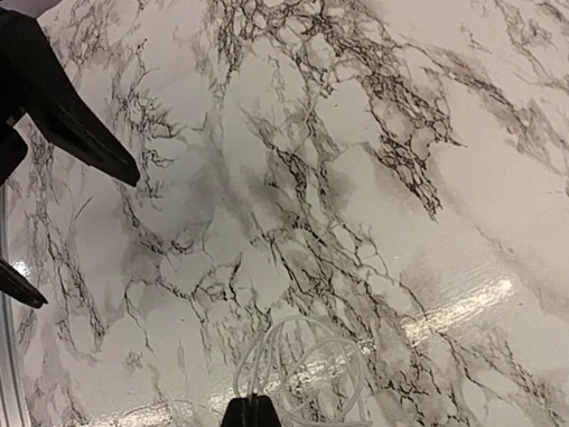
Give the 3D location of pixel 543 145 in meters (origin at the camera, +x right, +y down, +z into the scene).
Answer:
(0.184, -0.048, 0.229)

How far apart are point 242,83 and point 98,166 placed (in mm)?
196

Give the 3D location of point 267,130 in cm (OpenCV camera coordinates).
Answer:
(-1.3, -6.3, 29.1)

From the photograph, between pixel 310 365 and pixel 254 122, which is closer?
pixel 310 365

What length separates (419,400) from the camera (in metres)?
0.205

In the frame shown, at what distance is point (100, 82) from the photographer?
1.224 feet

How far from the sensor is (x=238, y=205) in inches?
10.94

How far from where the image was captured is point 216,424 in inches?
9.11

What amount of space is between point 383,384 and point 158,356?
0.158m

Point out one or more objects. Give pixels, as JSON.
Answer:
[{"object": "white cable", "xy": [307, 382]}]

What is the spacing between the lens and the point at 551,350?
191 millimetres

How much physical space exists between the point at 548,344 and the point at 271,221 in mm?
203

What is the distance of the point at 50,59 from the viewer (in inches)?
4.58

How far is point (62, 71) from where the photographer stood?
0.118m

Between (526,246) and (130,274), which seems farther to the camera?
(130,274)

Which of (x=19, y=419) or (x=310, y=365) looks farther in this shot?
(x=19, y=419)

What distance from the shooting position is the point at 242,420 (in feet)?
0.257

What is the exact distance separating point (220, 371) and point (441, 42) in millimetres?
298
